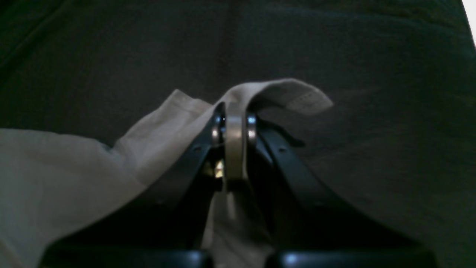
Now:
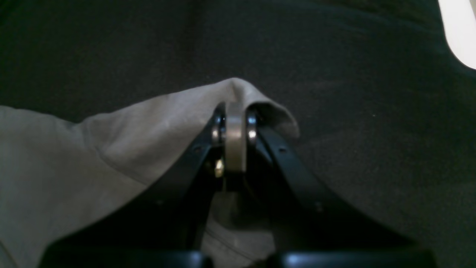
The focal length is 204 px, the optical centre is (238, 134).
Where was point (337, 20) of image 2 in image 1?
[368, 28]
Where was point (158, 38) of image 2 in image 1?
[196, 56]
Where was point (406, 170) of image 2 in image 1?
[445, 176]
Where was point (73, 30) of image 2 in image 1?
[121, 53]
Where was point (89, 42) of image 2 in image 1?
[135, 63]
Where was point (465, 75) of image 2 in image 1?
out of view
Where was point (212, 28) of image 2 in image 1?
[244, 44]
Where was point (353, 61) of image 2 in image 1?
[386, 67]
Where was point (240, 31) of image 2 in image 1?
[271, 45]
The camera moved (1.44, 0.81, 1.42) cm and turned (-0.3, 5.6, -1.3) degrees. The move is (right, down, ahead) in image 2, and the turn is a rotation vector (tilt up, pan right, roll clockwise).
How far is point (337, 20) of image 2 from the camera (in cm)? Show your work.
Match in image 1: (368, 28)
Lens distortion: small
Corrected for the turn = (368, 28) rotated by (0.3, -5.6, 1.3) degrees = (344, 35)
Shift in y = 35 − 20 = 15 px
Pixels from centre = 35 − 134 = -99 px
Depth = (focal length × move down − pixels from centre × move ahead) ÷ shift = (204 × 0.81 − (-99) × 1.42) ÷ 15 = (165.24 − (-140.58)) ÷ 15 = 305.82 ÷ 15 = 20.4 cm
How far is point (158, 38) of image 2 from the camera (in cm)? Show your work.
Match in image 1: (196, 56)
Lens distortion: small
Corrected for the turn = (196, 56) rotated by (0.3, -5.6, 1.3) degrees = (176, 52)
Shift in x = 176 − 158 = 18 px
Pixels from centre = 176 − 238 = -62 px
Depth = (focal length × move right − pixels from centre × move ahead) ÷ shift = (204 × 1.44 − (-62) × 1.42) ÷ 18 = (293.76 − (-88.04)) ÷ 18 = 381.8 ÷ 18 = 21.2 cm
